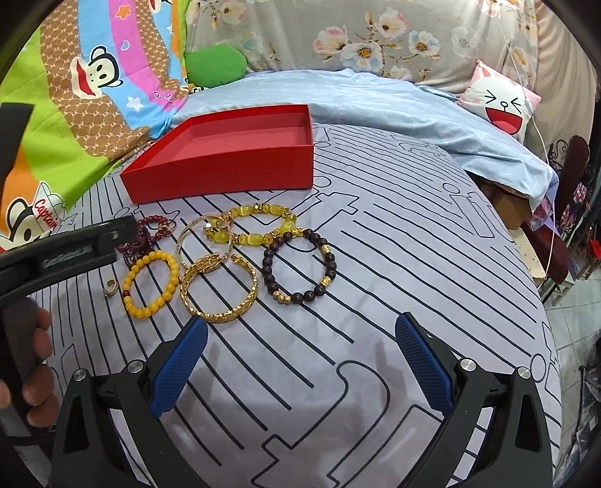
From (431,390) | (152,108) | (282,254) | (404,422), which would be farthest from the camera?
(152,108)

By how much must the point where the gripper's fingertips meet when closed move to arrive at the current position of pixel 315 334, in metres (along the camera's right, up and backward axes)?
(0.008, -0.014, -0.010)

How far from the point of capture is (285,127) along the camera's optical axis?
0.401 meters

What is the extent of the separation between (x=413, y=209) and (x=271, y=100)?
45.5 cm

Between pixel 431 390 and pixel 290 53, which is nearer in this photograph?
pixel 431 390

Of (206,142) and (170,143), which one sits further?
(206,142)

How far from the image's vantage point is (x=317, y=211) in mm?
221

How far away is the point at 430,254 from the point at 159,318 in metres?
0.225

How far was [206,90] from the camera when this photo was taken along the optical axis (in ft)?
2.544

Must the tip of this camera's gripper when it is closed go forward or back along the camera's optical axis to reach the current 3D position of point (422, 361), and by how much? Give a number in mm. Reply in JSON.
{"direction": "back", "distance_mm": 49}

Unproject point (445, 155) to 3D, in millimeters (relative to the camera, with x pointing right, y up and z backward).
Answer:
(268, 182, -348)

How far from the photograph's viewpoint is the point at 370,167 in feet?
0.931

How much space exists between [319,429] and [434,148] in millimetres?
470

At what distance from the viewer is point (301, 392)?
114 millimetres

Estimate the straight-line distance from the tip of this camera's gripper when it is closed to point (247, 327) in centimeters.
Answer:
4.1

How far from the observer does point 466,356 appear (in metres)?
0.117

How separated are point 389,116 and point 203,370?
553 mm

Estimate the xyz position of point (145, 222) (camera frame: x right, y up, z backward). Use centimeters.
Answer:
(-17.7, 3.4, -22.0)

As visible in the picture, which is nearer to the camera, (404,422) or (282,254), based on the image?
(404,422)

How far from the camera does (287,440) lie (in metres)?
0.095

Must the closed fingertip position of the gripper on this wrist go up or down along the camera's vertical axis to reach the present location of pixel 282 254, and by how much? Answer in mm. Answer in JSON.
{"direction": "up", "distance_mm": 35}

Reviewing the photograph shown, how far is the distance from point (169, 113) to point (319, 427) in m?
0.710

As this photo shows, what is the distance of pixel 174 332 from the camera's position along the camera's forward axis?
0.139 metres

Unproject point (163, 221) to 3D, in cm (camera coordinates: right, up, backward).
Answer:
(-14.7, 3.3, -21.4)

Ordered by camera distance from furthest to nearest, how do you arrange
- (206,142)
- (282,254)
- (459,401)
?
(206,142), (282,254), (459,401)

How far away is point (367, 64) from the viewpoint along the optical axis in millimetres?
885

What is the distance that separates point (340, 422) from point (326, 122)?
1.722 feet
